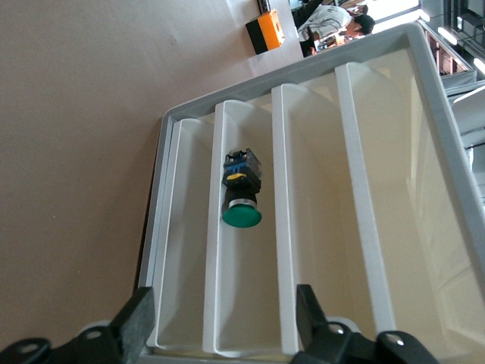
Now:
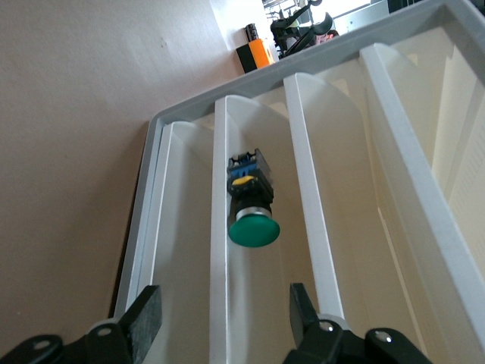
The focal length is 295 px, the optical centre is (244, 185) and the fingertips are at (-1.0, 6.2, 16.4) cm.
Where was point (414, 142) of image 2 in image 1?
[360, 158]
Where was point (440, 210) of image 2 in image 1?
[367, 214]
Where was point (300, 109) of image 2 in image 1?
[281, 116]
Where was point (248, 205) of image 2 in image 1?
[238, 196]
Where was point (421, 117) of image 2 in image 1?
[395, 117]
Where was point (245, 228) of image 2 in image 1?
[234, 215]
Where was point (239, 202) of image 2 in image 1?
[231, 193]
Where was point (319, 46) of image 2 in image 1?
[301, 61]
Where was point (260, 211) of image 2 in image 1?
[247, 202]
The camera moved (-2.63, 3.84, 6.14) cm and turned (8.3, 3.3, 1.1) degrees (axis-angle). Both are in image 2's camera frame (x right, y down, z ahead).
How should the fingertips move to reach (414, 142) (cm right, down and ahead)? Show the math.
In image 1: (360, 158)
Lens distortion: small
Without the rotation = (360, 158) rotated by (-8.3, -3.3, -1.1) degrees = (340, 199)
Disparity in x = 340 - 414 = -74 px
Pixels from centre = 340 - 244 = 96 px
Depth = (focal length * move right - pixels from centre * move ahead) / disparity = (295 * (-2.63) - 96 * 6.14) / (-74) = (-775.85 - 589.44) / (-74) = -1365.29 / (-74) = 18.4 cm
Right of the camera = (x - centre x) * depth / focal length = (414 - 244) * 18.4 / 295 = 10.6 cm
Down from the camera = (y - centre y) * depth / focal length = (142 - 185) * 18.4 / 295 = -2.7 cm
From the fingertips = (right, down, depth) - fingertips = (10.6, -2.7, 18.4) - (-1.0, 6.2, 16.4) = (11.6, -8.9, 2.0) cm
Would closing now pinch that exact spot? no
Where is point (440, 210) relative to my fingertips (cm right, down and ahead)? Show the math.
In image 1: (367, 214)
Lens distortion: small
Without the rotation = (367, 214) rotated by (-8.3, -3.3, -1.1) degrees = (351, 255)
Disparity in x = 351 - 440 = -89 px
Pixels from centre = 351 - 244 = 107 px
Depth = (focal length * move right - pixels from centre * move ahead) / disparity = (295 * (-2.63) - 107 * 6.14) / (-89) = (-775.85 - 656.98) / (-89) = -1432.83 / (-89) = 16.1 cm
Right of the camera = (x - centre x) * depth / focal length = (440 - 244) * 16.1 / 295 = 10.7 cm
Down from the camera = (y - centre y) * depth / focal length = (210 - 185) * 16.1 / 295 = 1.4 cm
From the fingertips = (right, down, depth) - fingertips = (10.7, 1.4, 16.1) - (-1.0, 6.2, 16.4) = (11.7, -4.8, -0.3) cm
Would closing now pinch that exact spot? no
